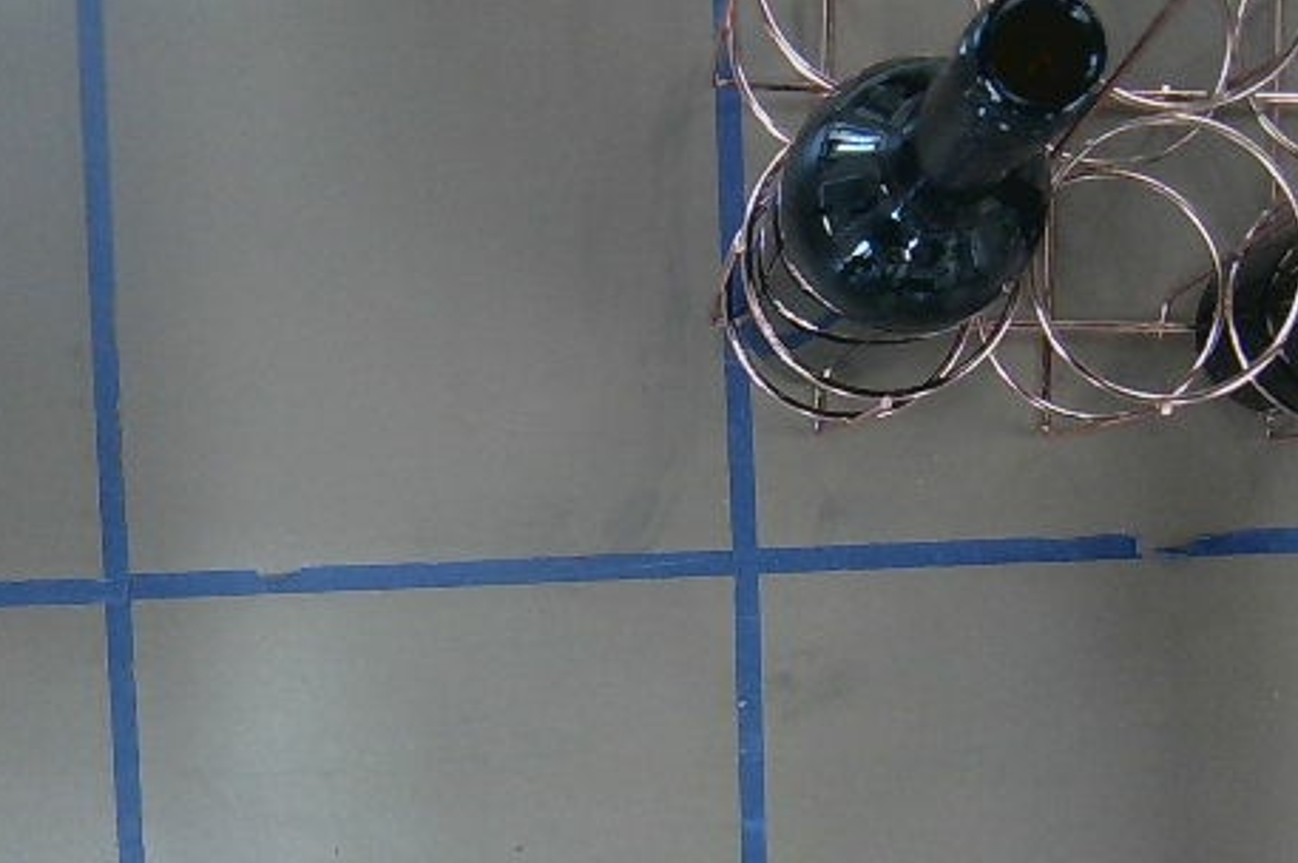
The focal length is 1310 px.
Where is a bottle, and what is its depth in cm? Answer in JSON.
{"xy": [913, 188], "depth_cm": 31.7}
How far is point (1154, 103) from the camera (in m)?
0.49
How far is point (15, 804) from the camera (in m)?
0.51
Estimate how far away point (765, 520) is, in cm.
51.1
